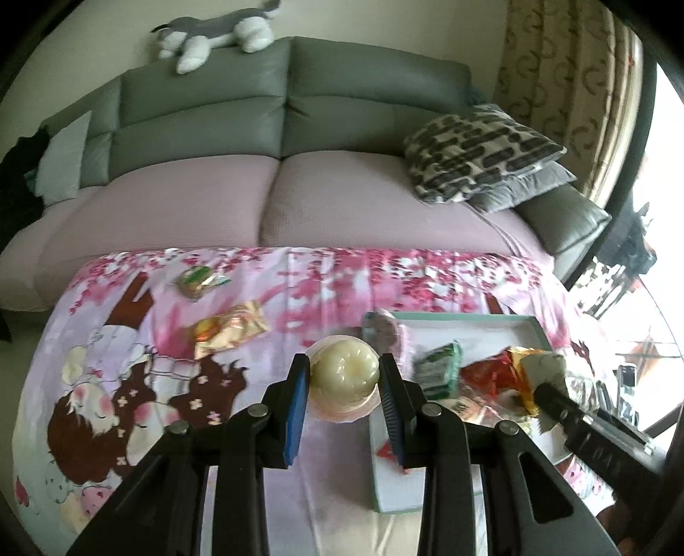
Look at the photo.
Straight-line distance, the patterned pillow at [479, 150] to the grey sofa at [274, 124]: 68.6 cm.
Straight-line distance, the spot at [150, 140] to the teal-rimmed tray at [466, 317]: 113.9 cm.
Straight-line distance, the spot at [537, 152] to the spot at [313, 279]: 58.6 cm.
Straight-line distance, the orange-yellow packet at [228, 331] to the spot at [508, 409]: 34.6 cm.
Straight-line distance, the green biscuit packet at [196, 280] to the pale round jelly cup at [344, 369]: 30.5 cm.
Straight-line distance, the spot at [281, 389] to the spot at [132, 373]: 28.5 cm.
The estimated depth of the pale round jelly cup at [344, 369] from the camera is 10.7 cm.
